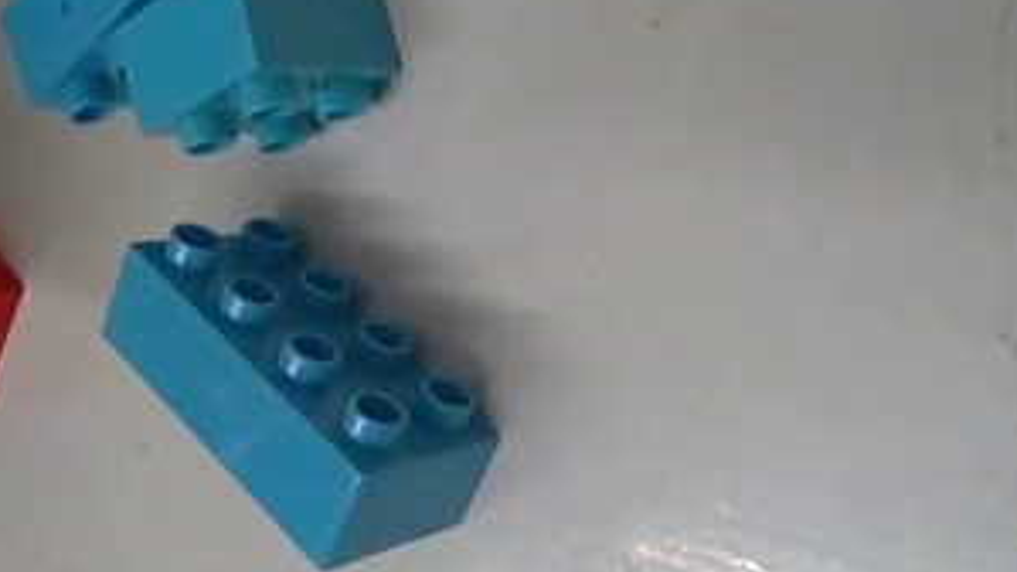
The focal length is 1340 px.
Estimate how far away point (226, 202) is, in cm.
25.4
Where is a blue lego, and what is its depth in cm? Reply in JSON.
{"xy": [358, 444], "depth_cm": 19.8}
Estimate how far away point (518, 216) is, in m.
0.208
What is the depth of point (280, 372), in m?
0.207
